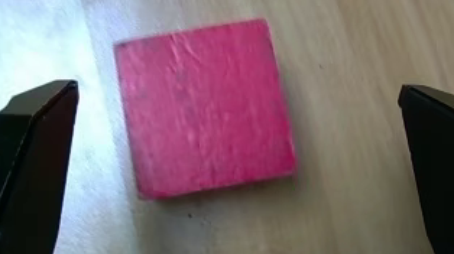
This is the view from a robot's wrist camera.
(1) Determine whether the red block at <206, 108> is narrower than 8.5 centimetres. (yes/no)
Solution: yes
